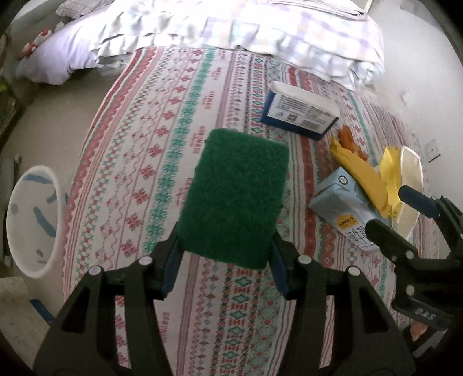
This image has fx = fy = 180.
Taking the green-topped yellow sponge as the reference, is the light blue carton at (338, 202) farther or closer from the camera's point of view? farther
Seen from the wrist camera, is moving the green-topped yellow sponge toward the light blue carton at (338, 202) a move to the right or to the left? right
Is the green-topped yellow sponge wider than 0.03m across? Answer yes or no. yes
